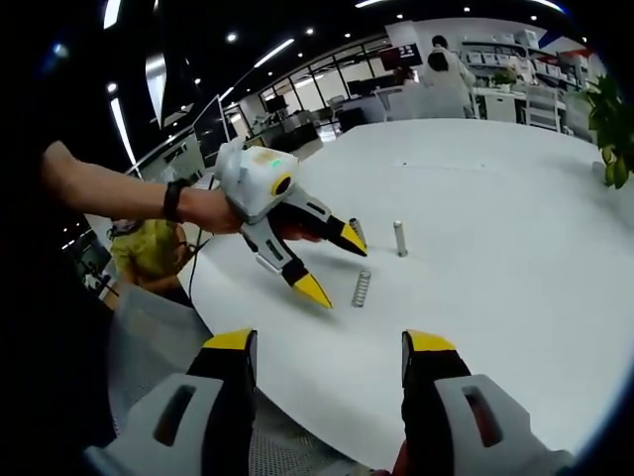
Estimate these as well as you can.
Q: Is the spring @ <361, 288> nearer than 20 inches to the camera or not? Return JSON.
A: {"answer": true}
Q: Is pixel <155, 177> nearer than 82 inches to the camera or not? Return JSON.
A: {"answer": false}
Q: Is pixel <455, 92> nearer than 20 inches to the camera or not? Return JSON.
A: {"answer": false}
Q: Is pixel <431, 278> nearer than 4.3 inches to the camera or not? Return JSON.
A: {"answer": false}
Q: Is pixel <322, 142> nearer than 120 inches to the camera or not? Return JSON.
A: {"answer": false}
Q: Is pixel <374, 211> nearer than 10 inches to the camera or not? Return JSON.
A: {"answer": false}
